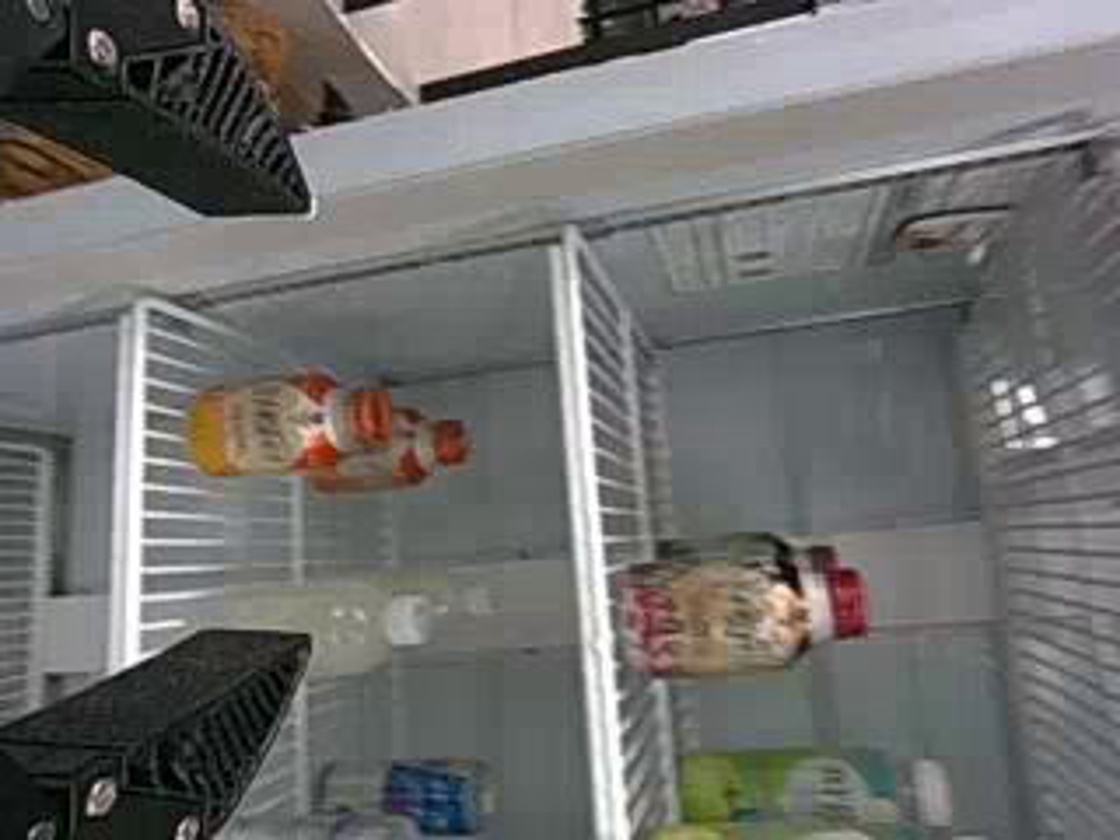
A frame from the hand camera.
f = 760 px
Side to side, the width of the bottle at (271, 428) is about 5.9 cm.
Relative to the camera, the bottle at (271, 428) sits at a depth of 48.2 cm.
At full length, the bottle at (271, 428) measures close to 13.0 cm.
